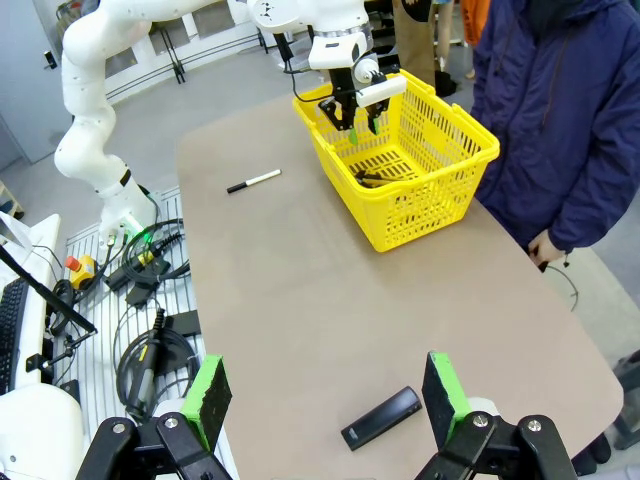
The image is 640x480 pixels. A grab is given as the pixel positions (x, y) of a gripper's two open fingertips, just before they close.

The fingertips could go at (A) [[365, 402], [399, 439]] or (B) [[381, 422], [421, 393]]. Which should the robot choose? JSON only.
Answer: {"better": "A", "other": "finger_hits_object"}

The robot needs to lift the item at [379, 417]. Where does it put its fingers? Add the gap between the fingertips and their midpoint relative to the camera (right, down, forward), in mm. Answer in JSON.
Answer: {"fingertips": [[371, 406], [390, 437]], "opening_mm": 54, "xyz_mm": [85, 238, 457]}

